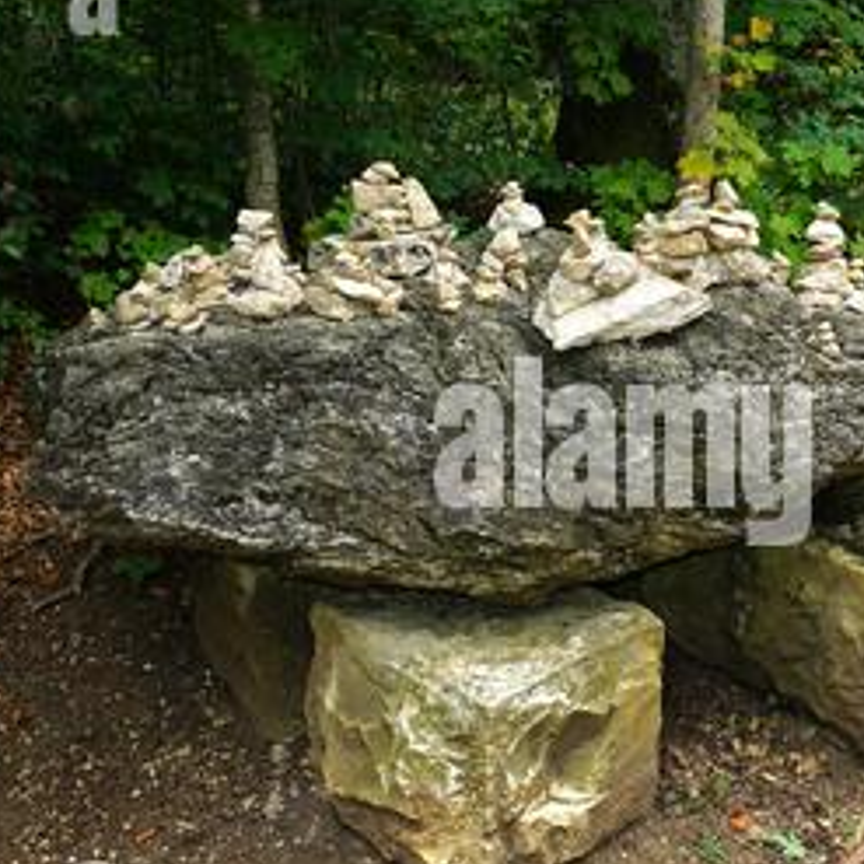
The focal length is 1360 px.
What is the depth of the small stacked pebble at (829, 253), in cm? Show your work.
Edge pixels: (831, 203), (811, 302)
Actual span ≈ 30.0 cm
Span in the image = √((831 − 811)² + (302 − 203)²) = 101 px
Depth = focal length × actual span / span in the image = 1360 × 30.0 / 101 = 404.0 cm
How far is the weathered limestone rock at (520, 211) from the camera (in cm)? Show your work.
Edge pixels: (486, 224), (546, 224)
Actual span ≈ 17.8 cm
Span in the image = 546 − 486 = 60 px
Depth = focal length × actual span / span in the image = 1360 × 17.8 / 60 = 403.5 cm
